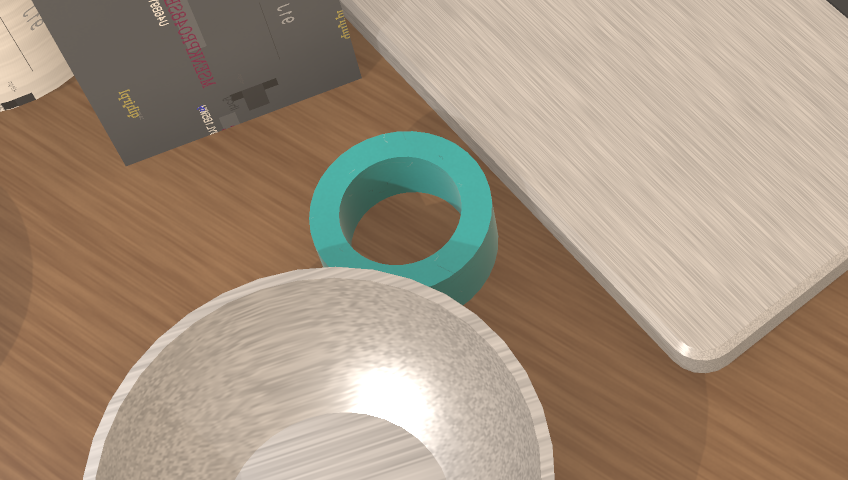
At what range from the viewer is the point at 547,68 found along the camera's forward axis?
0.442 metres

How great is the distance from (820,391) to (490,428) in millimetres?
83

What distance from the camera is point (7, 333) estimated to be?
43.8cm

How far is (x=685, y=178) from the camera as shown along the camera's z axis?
1.381 ft

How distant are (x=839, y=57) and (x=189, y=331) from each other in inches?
7.32

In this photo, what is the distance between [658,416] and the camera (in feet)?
1.326

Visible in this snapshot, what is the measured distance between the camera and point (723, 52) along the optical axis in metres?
0.437

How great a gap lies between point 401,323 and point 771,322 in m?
0.092

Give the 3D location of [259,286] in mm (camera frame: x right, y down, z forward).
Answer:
(-40, 11, 397)

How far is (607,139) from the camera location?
1.408 feet

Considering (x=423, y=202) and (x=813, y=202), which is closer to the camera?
(x=813, y=202)

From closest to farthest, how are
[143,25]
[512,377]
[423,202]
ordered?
[512,377], [143,25], [423,202]

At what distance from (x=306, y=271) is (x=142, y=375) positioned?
0.153 ft

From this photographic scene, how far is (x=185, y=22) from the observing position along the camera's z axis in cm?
41.5

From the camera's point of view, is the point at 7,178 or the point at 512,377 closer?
the point at 512,377

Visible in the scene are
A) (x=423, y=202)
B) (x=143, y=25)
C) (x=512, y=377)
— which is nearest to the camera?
(x=512, y=377)

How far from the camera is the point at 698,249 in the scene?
41.1cm

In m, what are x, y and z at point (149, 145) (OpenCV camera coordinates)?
(-0.077, -0.026, 0.453)

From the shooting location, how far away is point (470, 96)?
441 mm

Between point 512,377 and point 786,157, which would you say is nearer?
point 512,377

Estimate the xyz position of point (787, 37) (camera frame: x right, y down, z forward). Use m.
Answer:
(0.098, -0.055, 0.437)

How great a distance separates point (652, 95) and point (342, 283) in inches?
4.02

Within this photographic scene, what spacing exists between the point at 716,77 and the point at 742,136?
0.020 metres
